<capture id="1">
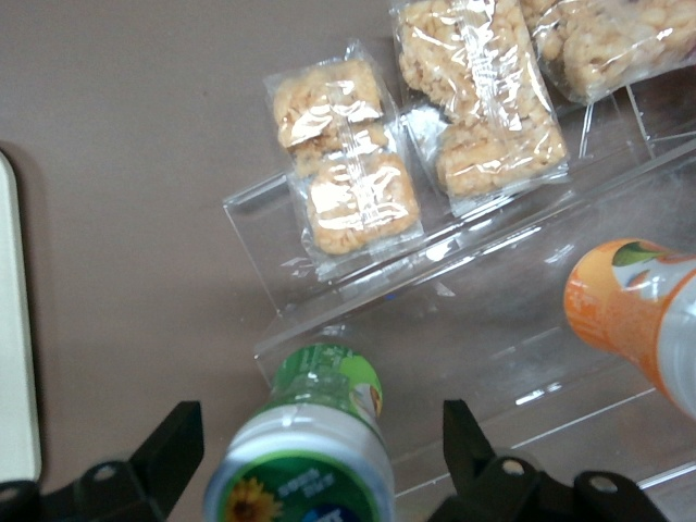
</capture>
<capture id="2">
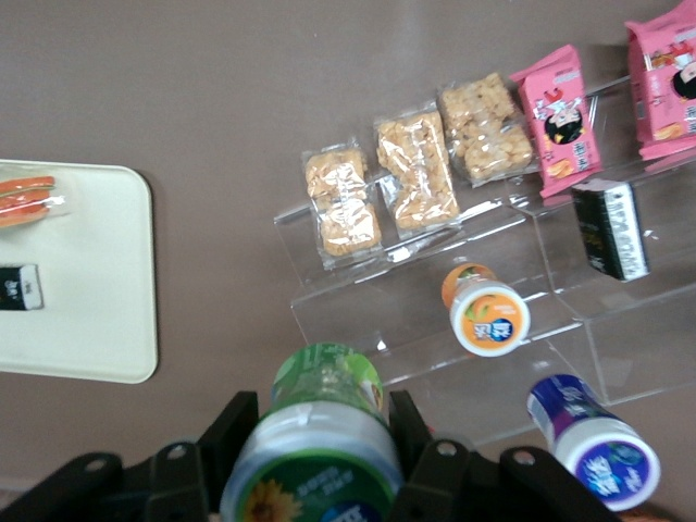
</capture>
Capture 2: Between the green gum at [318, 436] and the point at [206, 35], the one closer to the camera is the green gum at [318, 436].
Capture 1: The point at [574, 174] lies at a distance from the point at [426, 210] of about 9.8 centimetres.
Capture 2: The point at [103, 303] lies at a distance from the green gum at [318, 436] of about 49.6 centimetres.
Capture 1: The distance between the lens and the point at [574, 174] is 26.3 centimetres.
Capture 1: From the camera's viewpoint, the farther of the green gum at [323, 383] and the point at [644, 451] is the point at [644, 451].
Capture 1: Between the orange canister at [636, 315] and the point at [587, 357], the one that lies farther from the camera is the point at [587, 357].
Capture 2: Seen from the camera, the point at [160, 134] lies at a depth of 46.8 centimetres.
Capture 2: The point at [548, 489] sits 8.8 centimetres from the camera.
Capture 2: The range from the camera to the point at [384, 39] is 42.9 centimetres.
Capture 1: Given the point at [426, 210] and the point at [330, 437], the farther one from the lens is the point at [426, 210].
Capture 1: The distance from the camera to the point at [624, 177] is 26.2 centimetres.
